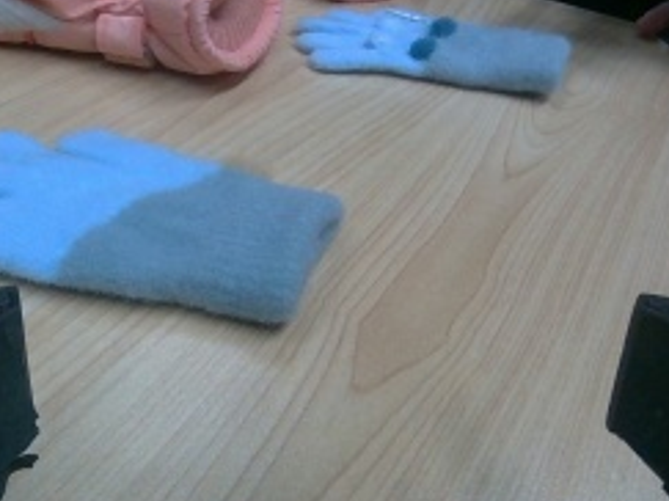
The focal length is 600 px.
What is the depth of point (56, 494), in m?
0.127
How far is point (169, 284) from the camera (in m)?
0.164
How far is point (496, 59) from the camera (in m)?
0.286
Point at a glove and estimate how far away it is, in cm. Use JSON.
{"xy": [400, 42], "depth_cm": 29.5}
